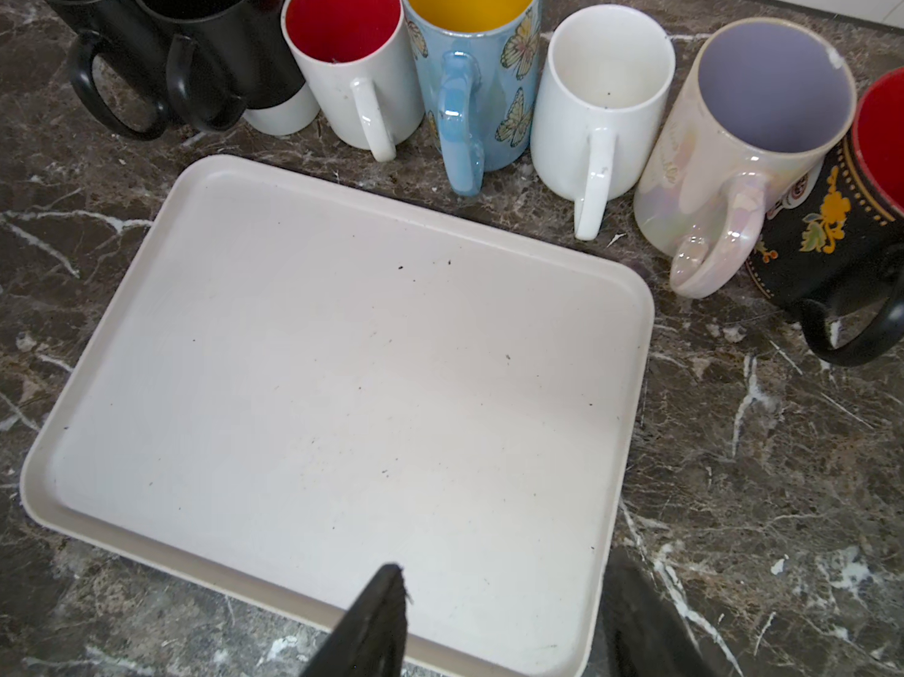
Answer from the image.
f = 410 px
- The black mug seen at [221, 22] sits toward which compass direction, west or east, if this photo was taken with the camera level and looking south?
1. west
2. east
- 2
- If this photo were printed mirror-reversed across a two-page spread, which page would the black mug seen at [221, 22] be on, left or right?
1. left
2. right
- 2
